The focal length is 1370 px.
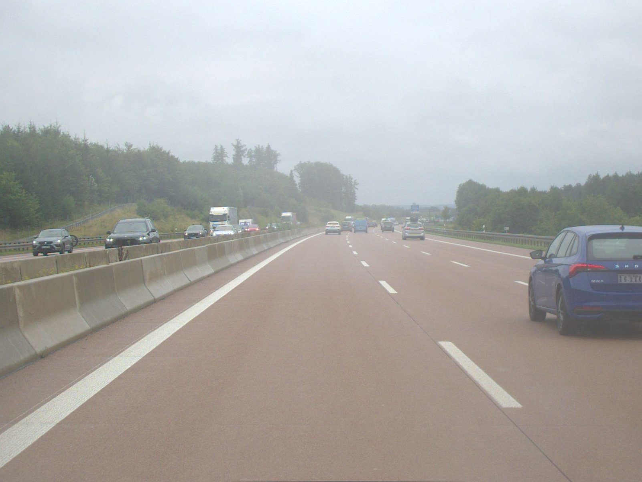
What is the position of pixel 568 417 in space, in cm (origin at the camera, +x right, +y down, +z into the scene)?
(193, 136, 1070)

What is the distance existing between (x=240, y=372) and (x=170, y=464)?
16.9 ft

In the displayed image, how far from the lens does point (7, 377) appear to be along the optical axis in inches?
506

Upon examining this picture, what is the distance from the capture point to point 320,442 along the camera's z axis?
9406mm

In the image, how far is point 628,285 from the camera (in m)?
16.1

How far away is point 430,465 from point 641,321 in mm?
8126

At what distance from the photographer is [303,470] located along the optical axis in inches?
330

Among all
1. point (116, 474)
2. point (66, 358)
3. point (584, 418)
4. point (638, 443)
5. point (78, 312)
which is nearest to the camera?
point (116, 474)

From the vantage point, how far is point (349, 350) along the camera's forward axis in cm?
1611

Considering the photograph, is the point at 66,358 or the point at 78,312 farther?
the point at 78,312

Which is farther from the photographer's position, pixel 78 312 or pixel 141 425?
pixel 78 312

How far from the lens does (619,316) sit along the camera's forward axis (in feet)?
52.2

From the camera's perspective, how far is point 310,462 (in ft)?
28.6

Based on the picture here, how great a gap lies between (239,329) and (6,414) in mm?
8296

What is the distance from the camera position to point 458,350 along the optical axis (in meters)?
16.1

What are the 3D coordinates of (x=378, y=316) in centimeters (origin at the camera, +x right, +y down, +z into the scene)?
(90, 117, 2144)

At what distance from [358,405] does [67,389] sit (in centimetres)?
277

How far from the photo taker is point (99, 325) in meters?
17.9

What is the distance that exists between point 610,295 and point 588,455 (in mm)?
7433

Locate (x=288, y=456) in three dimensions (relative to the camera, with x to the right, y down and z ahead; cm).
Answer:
(-20, 136, 875)

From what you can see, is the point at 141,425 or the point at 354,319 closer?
the point at 141,425

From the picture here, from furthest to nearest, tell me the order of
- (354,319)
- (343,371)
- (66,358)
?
(354,319), (66,358), (343,371)

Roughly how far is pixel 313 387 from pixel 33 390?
8.13 feet
